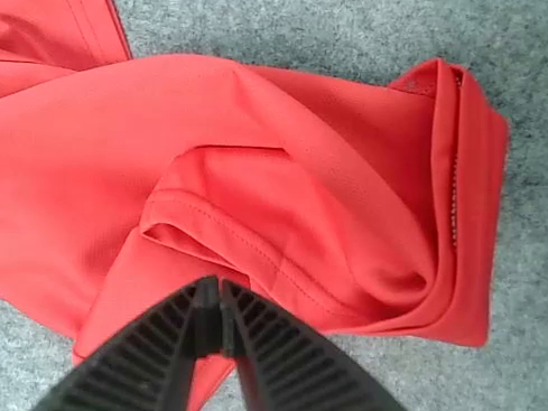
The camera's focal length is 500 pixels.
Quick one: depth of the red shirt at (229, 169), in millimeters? 209 mm
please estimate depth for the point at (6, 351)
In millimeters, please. 263 mm
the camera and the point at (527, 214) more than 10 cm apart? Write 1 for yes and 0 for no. 1
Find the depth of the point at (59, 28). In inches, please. 9.1 in
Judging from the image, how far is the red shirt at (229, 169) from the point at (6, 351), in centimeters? 16.3 cm
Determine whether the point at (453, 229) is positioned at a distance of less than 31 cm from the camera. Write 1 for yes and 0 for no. 1
